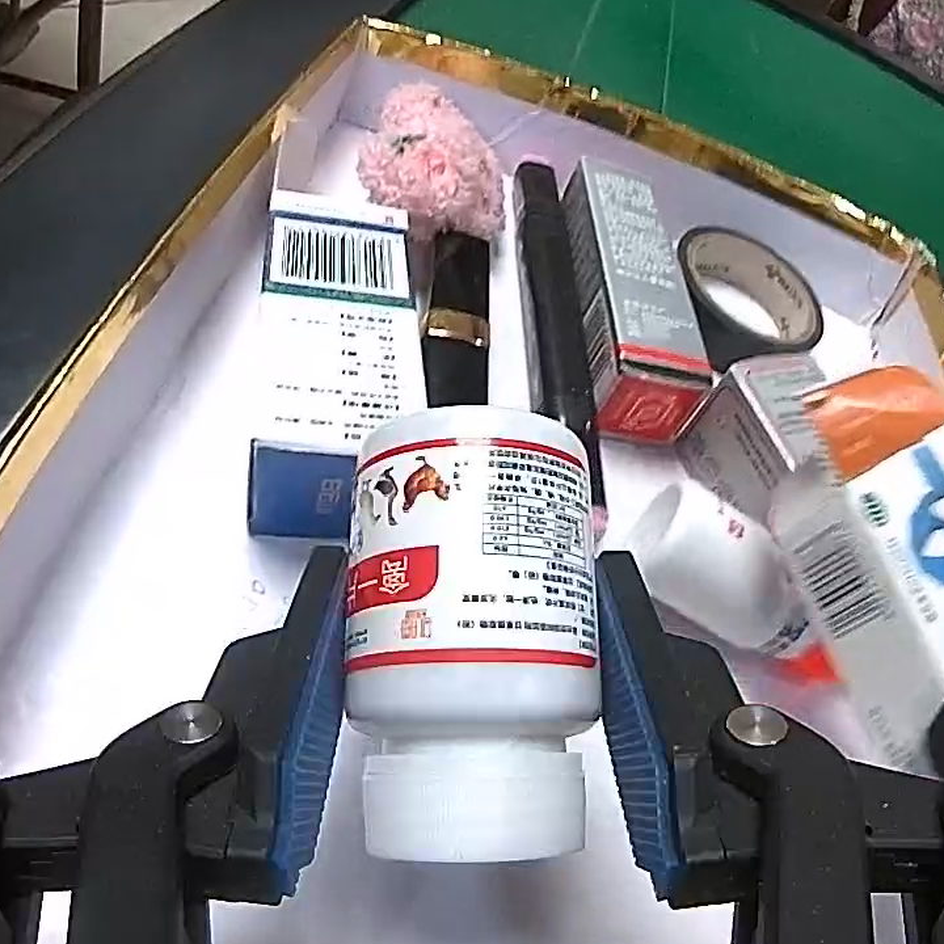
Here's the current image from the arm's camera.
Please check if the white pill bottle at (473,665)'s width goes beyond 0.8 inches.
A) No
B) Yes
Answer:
B)
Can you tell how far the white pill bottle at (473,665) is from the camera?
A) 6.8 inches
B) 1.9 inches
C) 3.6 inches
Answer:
C)
